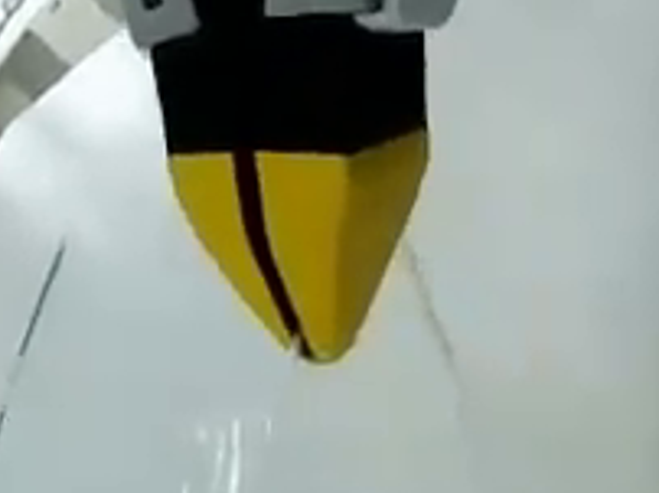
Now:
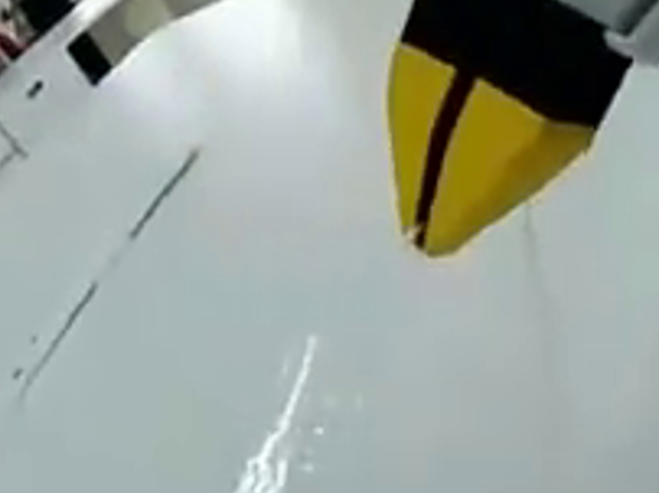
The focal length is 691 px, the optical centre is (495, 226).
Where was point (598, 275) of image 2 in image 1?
[462, 276]
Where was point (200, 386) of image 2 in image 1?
[123, 487]
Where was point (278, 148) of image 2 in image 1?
[139, 220]
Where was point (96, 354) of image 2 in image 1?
[26, 477]
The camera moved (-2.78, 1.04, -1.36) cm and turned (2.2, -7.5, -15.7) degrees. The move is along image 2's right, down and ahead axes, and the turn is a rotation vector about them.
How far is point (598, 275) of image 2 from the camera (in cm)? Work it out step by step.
In image 1: (462, 276)
Lens distortion: small
Corrected for the turn = (462, 276) rotated by (-2.2, 7.5, 15.7) degrees = (536, 304)
Parallax in x = 536 - 598 = -62 px
Pixels from centre = 536 - 495 = 41 px
Depth = (focal length × move right - pixels from centre × move ahead) / parallax = (691 × (-2.78) - 41 × (-1.36)) / (-62) = (-1920.98 - (-55.76)) / (-62) = -1865.22 / (-62) = 30.1 cm
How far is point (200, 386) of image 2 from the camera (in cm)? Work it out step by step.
In image 1: (123, 487)
Lens distortion: too large to triangulate
Estimated depth ≈ 34.7 cm
